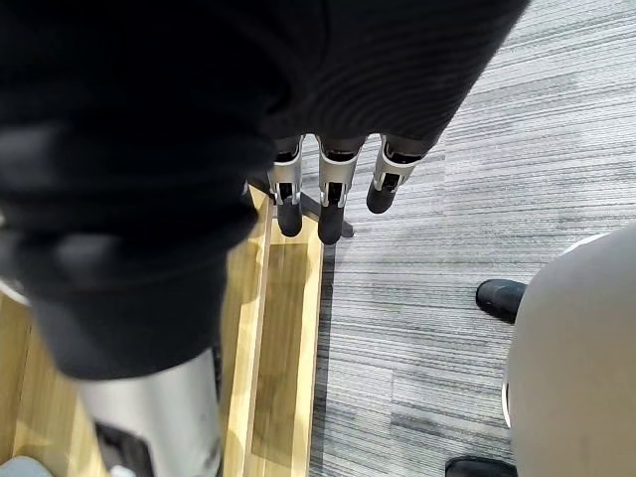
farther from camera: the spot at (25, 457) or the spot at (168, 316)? The spot at (25, 457).
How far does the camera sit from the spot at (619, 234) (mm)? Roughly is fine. Approximately 150mm.
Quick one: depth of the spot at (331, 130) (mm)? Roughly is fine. Approximately 74mm.
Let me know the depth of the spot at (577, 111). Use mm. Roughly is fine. Approximately 493mm.
